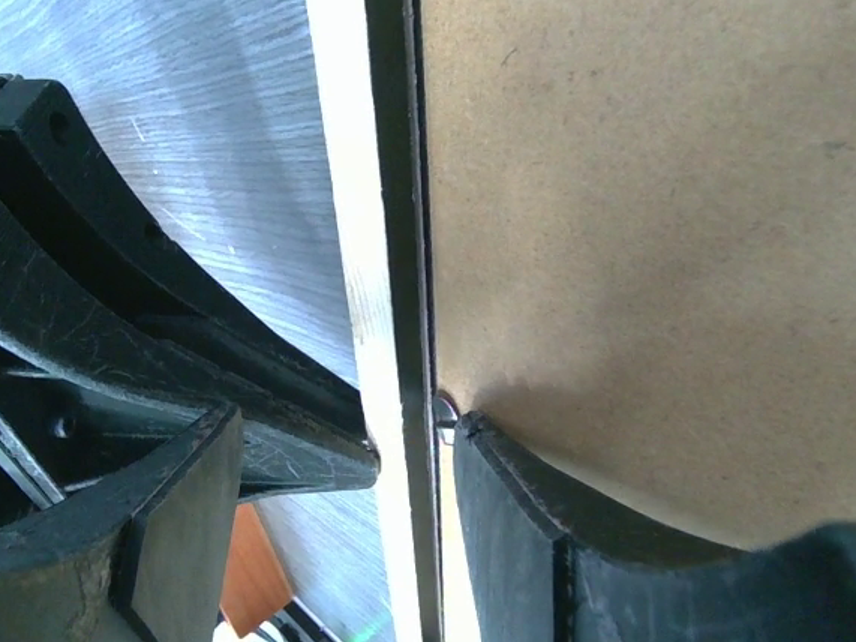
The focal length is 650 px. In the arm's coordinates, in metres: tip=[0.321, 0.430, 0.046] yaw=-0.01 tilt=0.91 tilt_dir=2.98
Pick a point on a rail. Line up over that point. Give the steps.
Rail: pixel (392, 201)
Where the gripper would land: (415, 381)
Offset right in the image ≈ -0.004 m
Offset up in the image ≈ 0.051 m
Image right, in the arm's axes = (cos(yaw), sin(yaw)) = (cos(-0.01), sin(-0.01)) = (1.000, -0.010)
Image up, in the arm's axes = (-sin(yaw), cos(yaw)) = (0.010, 1.000)
Move = offset right * image right + offset up * image up = -0.004 * (1.000, -0.010) + 0.051 * (0.010, 1.000) = (-0.003, 0.051) m
New position = tip + move = (0.321, 0.430) + (-0.003, 0.051) = (0.318, 0.481) m
Length of the move = sqrt((-0.003)^2 + 0.051^2) = 0.051 m
Already lined up (within 0.02 m)? 0.051 >= 0.02, so no
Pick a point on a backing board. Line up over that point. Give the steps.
Backing board: pixel (706, 201)
Where the gripper would land: (415, 381)
Offset right in the image ≈ 0.048 m
Offset up in the image ≈ 0.072 m
Image right, in the arm's axes = (cos(yaw), sin(yaw)) = (cos(-0.01), sin(-0.01)) = (1.000, -0.010)
Image up, in the arm's axes = (-sin(yaw), cos(yaw)) = (0.010, 1.000)
Move = offset right * image right + offset up * image up = 0.048 * (1.000, -0.010) + 0.072 * (0.010, 1.000) = (0.049, 0.072) m
New position = tip + move = (0.321, 0.430) + (0.049, 0.072) = (0.370, 0.502) m
Length of the move = sqrt(0.049^2 + 0.072^2) = 0.087 m
Already lined up (within 0.02 m)? 0.087 >= 0.02, so no
